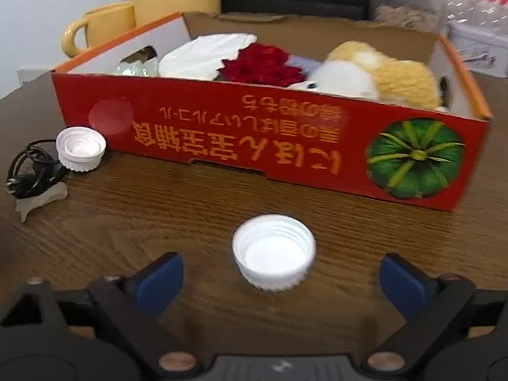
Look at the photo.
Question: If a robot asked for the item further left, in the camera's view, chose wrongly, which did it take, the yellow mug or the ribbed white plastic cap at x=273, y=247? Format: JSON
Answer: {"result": "the ribbed white plastic cap"}

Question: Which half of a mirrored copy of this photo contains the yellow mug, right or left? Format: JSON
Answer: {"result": "right"}

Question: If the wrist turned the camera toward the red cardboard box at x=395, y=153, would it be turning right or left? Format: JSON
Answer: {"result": "right"}

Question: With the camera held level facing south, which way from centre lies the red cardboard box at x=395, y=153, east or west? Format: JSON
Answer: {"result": "west"}

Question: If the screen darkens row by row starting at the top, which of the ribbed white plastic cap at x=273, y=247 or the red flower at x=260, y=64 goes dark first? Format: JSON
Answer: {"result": "the red flower"}

